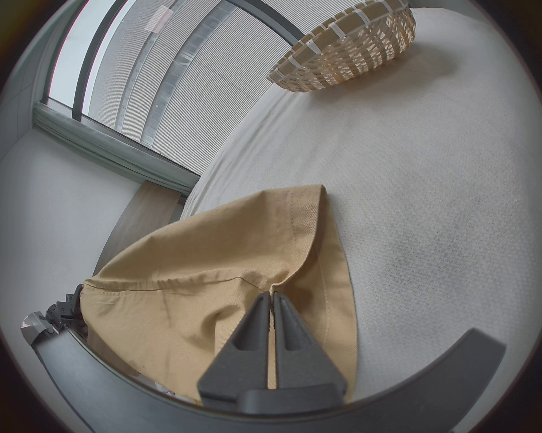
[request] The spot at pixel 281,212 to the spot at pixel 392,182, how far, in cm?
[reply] 7.9 centimetres
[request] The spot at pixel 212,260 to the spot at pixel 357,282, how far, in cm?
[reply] 12.2 centimetres
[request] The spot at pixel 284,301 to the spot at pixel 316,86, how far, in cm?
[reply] 23.9 centimetres
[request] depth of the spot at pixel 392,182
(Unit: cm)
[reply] 7.5 centimetres
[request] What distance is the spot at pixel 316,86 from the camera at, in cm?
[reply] 14.8 centimetres
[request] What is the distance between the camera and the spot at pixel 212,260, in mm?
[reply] 133 millimetres
